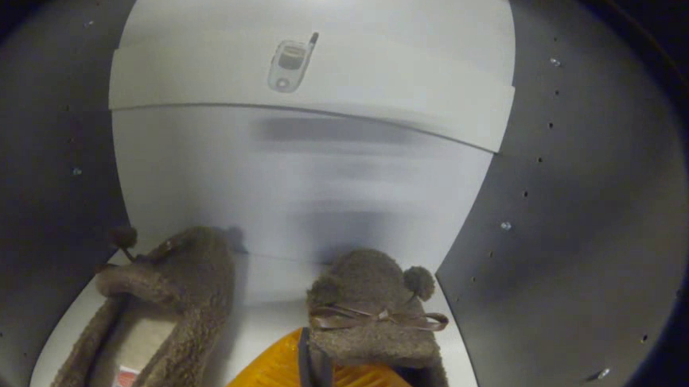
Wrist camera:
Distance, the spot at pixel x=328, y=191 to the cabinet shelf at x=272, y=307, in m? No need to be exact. 0.12 meters.
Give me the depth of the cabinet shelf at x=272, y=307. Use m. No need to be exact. 0.18 meters.
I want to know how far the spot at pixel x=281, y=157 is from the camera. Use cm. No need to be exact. 20 centimeters.
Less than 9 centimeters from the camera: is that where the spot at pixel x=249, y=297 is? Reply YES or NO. NO.
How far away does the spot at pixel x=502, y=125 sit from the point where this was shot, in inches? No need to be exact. 7 inches.
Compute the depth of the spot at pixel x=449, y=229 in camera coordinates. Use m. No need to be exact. 0.23 meters.
